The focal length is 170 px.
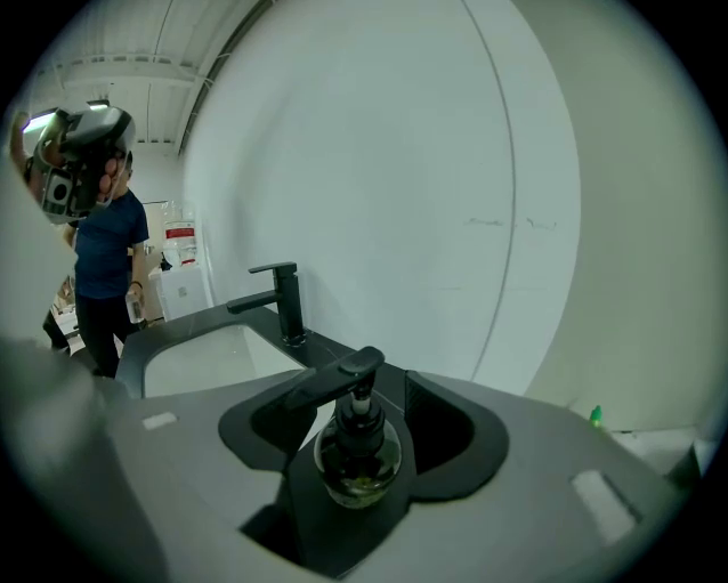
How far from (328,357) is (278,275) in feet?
0.68

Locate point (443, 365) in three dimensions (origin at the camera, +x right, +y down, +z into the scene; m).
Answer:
(0.140, 0.132, 0.277)

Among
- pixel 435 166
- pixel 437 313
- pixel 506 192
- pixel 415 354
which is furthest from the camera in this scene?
pixel 415 354

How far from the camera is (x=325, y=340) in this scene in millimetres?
416

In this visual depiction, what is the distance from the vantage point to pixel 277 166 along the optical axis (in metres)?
0.38

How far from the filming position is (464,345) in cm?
24.9

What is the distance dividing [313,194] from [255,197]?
1.005ft

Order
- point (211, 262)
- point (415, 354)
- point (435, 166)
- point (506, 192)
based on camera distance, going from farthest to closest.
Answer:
point (211, 262) → point (415, 354) → point (435, 166) → point (506, 192)

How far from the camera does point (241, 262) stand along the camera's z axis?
2.071 ft

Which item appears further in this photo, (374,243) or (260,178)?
(260,178)

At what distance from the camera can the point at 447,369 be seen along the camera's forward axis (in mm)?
273

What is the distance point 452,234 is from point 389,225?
9.9 cm

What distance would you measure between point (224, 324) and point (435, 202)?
61.6cm

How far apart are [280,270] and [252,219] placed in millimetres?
336

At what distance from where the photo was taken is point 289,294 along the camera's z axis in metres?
0.37

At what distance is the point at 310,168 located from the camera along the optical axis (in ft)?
1.06

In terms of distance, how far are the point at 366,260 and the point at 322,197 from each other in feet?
0.55

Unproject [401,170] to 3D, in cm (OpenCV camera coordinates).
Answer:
(5.8, -18.7, 23.1)

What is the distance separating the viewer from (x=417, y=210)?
0.779 ft

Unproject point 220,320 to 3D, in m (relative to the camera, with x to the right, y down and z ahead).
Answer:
(-0.459, 0.093, 0.457)

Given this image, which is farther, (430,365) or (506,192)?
(430,365)

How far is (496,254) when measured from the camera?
19.5 cm

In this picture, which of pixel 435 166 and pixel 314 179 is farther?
pixel 314 179
